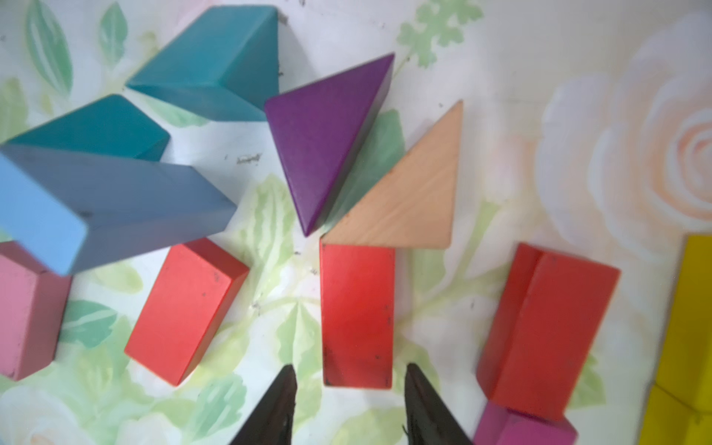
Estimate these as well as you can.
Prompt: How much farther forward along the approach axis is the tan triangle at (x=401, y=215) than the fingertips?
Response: Looks like 1.0 cm.

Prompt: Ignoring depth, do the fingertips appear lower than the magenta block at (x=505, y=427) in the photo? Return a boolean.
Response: False.

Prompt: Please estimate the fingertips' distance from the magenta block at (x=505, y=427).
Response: The gap is 6.7 cm.

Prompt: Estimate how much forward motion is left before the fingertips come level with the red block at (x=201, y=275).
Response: Around 2.3 cm to go.

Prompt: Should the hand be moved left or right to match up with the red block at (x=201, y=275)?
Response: Left, judging by the image.

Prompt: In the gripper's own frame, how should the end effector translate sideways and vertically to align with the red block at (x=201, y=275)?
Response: The alignment correction needed for the red block at (x=201, y=275) in the gripper frame is 6.3 cm to the left and 2.6 cm up.

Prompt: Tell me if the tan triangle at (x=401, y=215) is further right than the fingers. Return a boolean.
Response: true

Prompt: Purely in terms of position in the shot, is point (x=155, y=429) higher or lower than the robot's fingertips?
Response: Point (x=155, y=429) is lower in the shot.

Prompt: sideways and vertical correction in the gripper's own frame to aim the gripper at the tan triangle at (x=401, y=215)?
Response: The gripper should go 1.6 cm to the right and 5.7 cm up.

